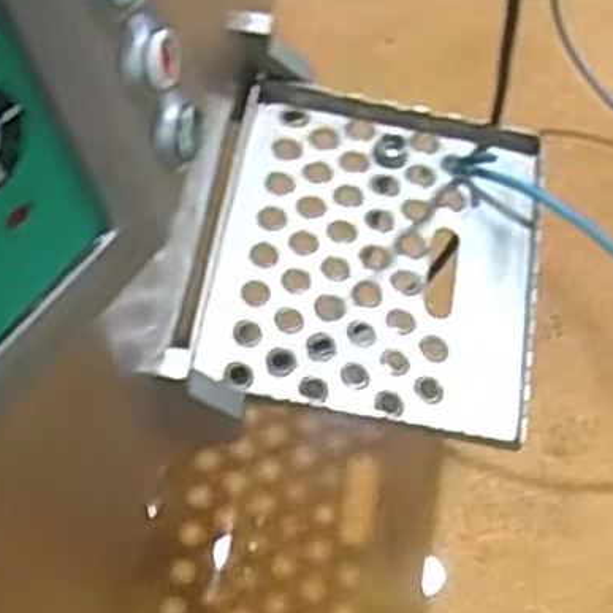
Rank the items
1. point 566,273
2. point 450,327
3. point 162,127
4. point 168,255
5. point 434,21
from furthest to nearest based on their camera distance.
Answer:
point 434,21
point 566,273
point 450,327
point 168,255
point 162,127

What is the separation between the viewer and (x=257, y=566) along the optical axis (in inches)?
57.29

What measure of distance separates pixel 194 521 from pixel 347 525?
21.4 cm

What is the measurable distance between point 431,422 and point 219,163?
1.259ft

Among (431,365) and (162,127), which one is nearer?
(162,127)

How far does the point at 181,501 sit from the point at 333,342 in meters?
0.47

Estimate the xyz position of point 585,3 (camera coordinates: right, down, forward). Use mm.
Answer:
(559, -606, 2129)

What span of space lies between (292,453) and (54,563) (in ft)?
1.78

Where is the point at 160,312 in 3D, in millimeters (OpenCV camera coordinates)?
(-137, 6, 1012)

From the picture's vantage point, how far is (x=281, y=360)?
1133 mm

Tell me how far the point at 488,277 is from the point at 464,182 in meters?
0.13

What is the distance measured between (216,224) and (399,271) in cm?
21.4

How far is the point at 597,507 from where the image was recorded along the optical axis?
152.3 centimetres

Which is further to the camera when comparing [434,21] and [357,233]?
[434,21]

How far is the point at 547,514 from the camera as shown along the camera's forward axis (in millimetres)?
1510

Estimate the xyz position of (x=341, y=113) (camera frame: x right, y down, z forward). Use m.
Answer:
(0.042, -0.233, 1.290)

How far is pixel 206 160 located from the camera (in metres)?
1.20

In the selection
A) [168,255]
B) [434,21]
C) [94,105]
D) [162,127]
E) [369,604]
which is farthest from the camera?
[434,21]

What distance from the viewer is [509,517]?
4.949ft

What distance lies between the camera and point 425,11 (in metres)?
2.05

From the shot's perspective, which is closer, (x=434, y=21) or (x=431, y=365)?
(x=431, y=365)

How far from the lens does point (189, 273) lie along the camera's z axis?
1.08 m

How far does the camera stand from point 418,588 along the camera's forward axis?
4.715 ft
